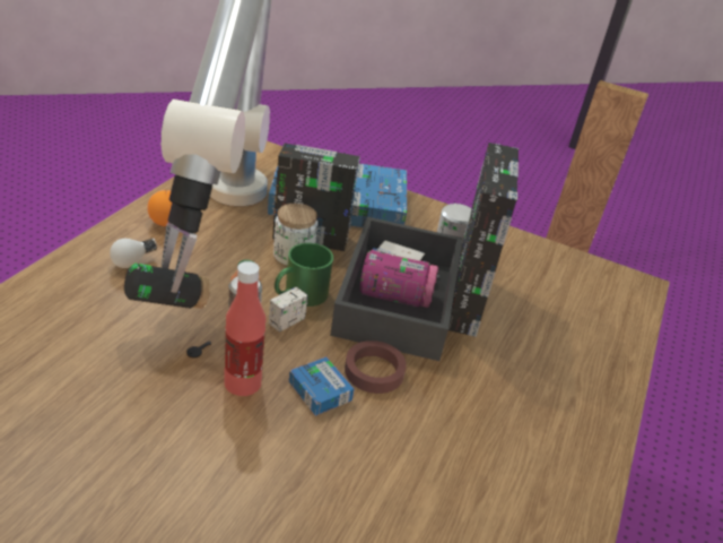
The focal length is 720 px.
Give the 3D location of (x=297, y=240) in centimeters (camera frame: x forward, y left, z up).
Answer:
(140.1, 12.4, 6.0)

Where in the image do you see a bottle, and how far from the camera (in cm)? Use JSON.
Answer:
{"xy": [244, 335], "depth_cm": 107.4}

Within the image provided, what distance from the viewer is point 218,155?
1134 mm

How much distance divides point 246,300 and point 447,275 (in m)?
0.554

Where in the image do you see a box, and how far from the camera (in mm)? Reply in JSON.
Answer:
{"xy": [319, 189], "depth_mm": 1432}

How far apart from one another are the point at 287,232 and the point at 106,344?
1.287 ft

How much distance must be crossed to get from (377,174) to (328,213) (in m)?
0.271

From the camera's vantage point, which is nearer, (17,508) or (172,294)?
(17,508)

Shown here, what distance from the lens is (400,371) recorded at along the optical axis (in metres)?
1.207

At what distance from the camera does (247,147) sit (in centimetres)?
153.2

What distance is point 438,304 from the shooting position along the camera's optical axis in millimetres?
1402

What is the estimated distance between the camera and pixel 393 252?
143.9cm

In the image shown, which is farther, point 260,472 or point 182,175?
point 182,175

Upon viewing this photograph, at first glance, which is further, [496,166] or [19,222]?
[19,222]

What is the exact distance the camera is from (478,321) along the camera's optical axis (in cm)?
132.2

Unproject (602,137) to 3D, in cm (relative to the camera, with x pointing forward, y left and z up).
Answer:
(240.2, -80.1, 44.4)

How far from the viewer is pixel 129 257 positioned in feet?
4.393

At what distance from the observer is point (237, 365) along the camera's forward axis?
1.111m

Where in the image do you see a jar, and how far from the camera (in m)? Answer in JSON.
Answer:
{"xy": [160, 285], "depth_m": 1.164}

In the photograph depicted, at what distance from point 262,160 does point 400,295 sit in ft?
2.058
